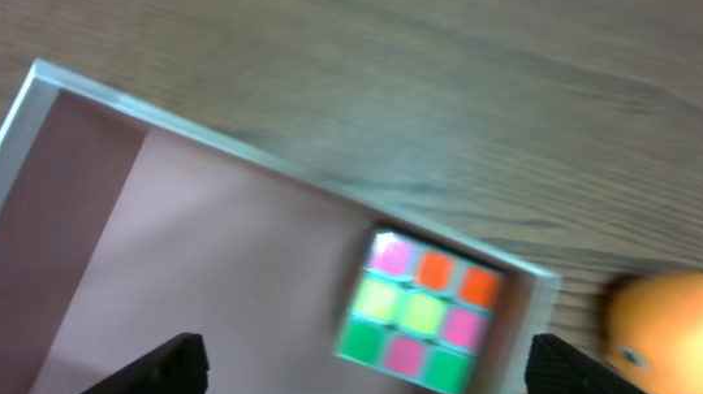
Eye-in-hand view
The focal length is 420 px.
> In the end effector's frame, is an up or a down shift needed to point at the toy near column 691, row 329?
Down
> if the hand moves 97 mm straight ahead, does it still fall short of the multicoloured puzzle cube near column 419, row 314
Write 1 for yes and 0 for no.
0
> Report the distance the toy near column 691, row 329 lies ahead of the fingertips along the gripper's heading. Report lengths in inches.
Around 3.2 in
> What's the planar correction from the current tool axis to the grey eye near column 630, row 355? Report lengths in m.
Right by 0.136 m, down by 0.086 m
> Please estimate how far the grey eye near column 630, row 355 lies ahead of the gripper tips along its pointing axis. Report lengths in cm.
Around 9.0 cm
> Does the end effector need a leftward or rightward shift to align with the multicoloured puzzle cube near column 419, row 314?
Right
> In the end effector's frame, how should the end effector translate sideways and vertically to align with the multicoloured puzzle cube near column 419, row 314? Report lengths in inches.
Right by 1.0 in, down by 1.7 in
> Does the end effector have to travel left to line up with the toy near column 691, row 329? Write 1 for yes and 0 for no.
0
